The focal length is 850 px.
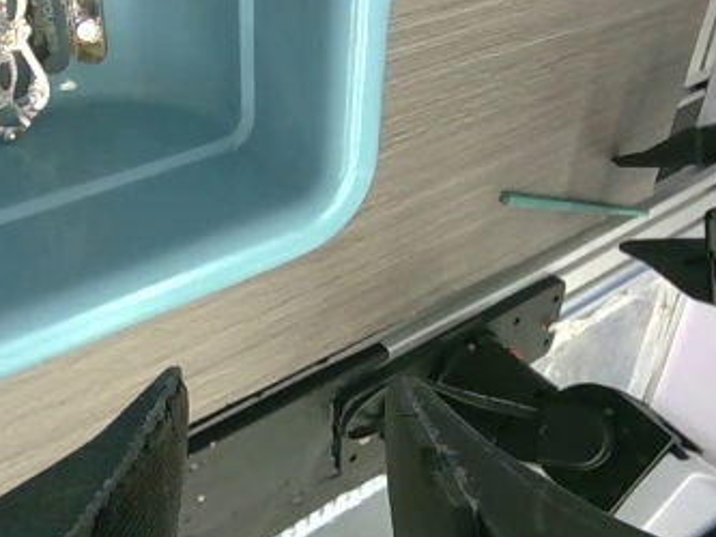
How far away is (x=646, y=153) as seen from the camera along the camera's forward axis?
1.763 ft

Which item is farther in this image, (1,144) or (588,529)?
(1,144)

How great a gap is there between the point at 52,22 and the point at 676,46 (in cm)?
42.0

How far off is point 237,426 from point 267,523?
96mm

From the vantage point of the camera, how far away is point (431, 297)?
0.507 metres

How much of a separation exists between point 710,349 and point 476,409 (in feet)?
1.190

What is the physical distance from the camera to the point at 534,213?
1.766 ft

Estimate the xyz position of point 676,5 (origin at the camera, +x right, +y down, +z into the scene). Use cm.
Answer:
(19.3, -16.0, 52.2)

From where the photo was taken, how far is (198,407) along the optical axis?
421 mm

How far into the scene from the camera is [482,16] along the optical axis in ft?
1.354

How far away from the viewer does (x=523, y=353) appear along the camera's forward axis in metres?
0.606

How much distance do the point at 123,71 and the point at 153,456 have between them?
208 millimetres

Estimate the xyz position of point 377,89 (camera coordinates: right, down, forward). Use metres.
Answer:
(0.006, -0.054, 0.256)

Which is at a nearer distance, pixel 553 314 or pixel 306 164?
pixel 306 164

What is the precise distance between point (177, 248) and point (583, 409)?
0.982ft

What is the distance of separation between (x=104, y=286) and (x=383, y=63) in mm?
104

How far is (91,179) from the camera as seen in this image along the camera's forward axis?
256 mm

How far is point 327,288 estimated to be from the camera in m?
0.441

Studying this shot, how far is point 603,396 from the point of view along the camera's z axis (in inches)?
18.74

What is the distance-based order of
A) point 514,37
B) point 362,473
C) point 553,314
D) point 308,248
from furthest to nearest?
point 553,314 > point 362,473 > point 514,37 > point 308,248

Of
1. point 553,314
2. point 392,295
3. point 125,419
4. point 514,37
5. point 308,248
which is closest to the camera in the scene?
point 125,419

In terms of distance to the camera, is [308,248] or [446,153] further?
[446,153]

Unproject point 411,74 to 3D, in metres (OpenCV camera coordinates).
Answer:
(0.025, -0.092, 0.402)
